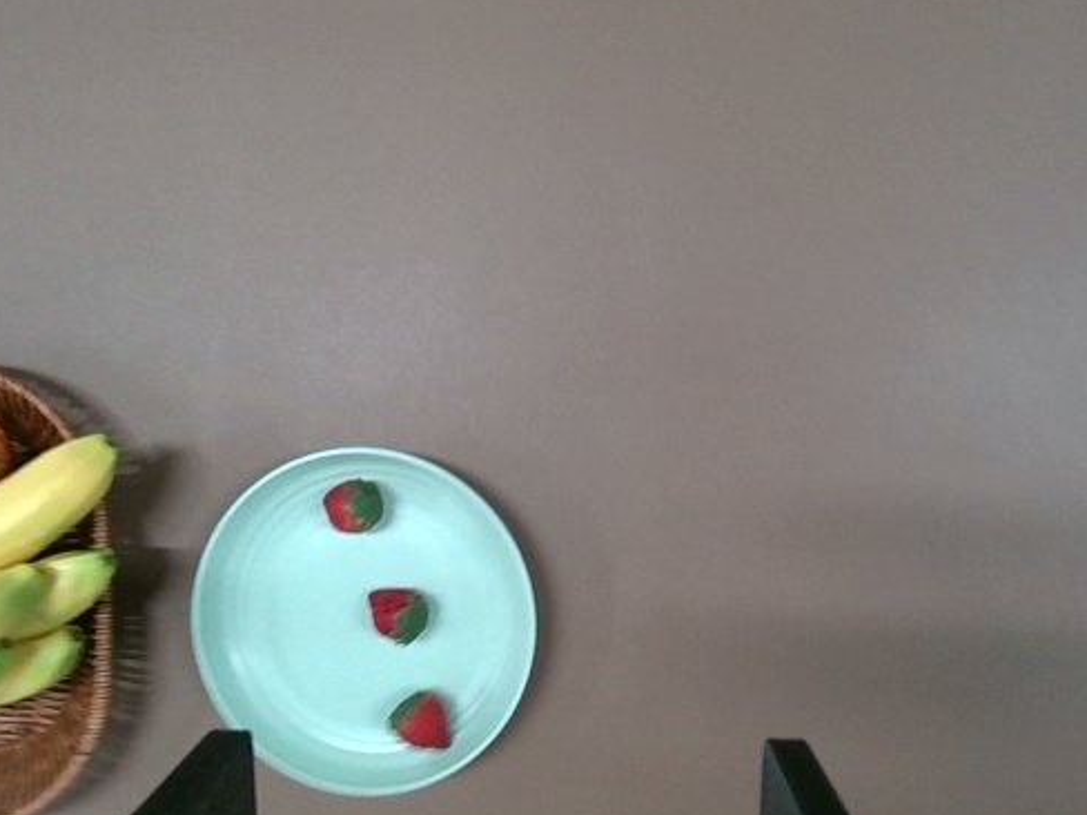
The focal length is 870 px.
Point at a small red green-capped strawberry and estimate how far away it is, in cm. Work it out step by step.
Location: (419, 720)
Edge pixels: (390, 720), (446, 720)
Apparent size = 446 − 390 = 56 px
True size ≈ 3.2 cm
Depth = focal length × true size / apparent size = 870 × 3.2 / 56 = 49.7 cm
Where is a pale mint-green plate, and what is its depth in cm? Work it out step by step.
Location: (301, 673)
Edge pixels: (241, 498), (488, 745)
Apparent size = √((488 − 241)² + (745 − 498)²) = 349 px
True size ≈ 19.8 cm
Depth = focal length × true size / apparent size = 870 × 19.8 / 349 = 49.4 cm
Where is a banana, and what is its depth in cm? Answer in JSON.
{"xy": [5, 524], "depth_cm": 44.3}
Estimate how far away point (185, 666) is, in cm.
52.4
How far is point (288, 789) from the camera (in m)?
0.523
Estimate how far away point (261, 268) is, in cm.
50.5
